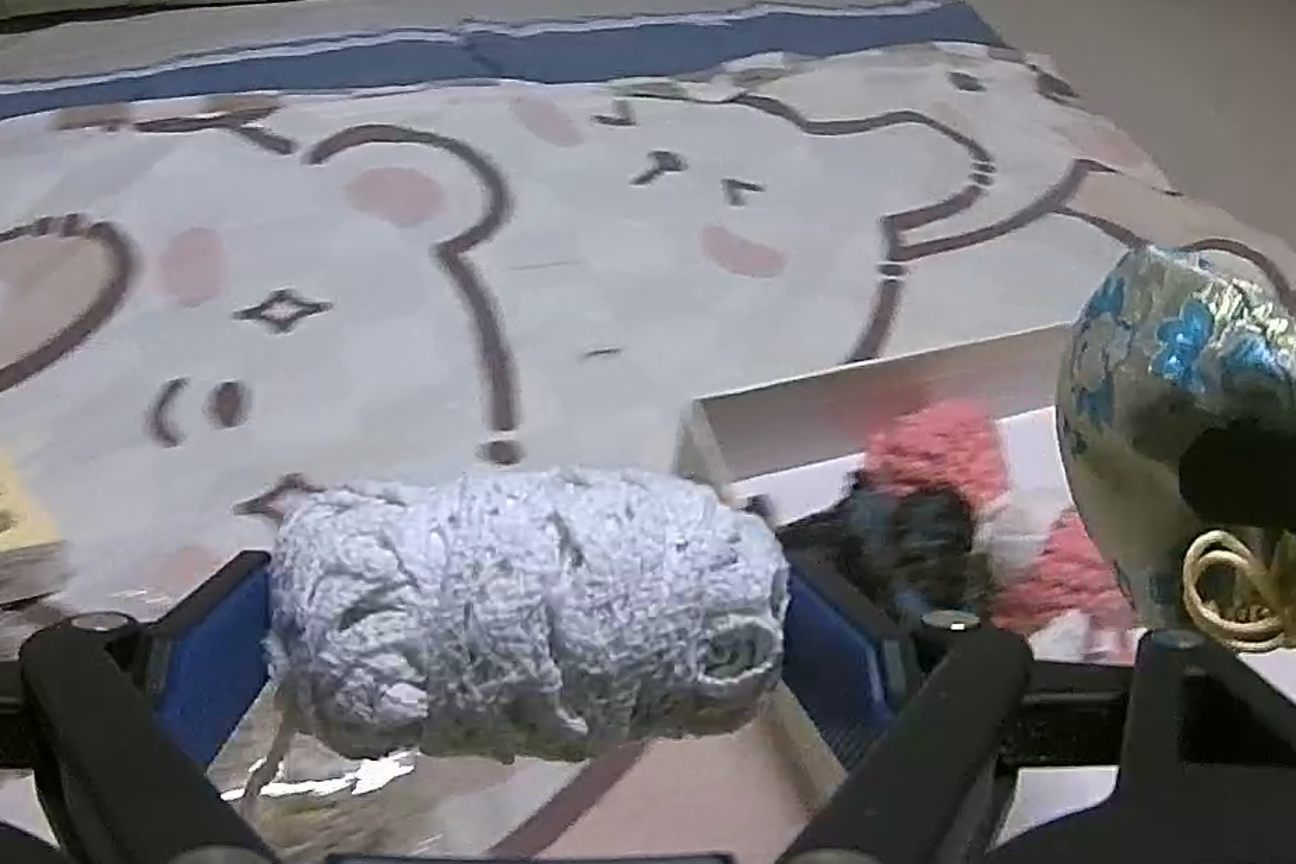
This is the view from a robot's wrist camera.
farther item, the cartoon blanket at pixel 305,272 vs the pale blue yarn ball at pixel 529,616: The cartoon blanket.
width (the pale blue yarn ball at pixel 529,616): 37 mm.
length (the pale blue yarn ball at pixel 529,616): 63 mm.
